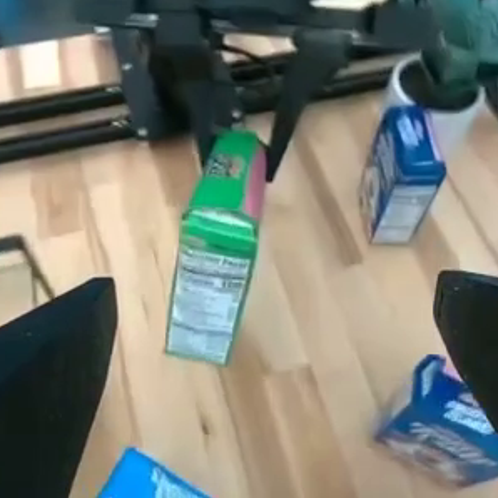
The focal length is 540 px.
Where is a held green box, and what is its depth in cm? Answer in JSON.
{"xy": [219, 253], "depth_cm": 26.5}
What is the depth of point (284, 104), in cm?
28.9
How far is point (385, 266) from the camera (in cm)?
53.1
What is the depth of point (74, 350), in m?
0.086
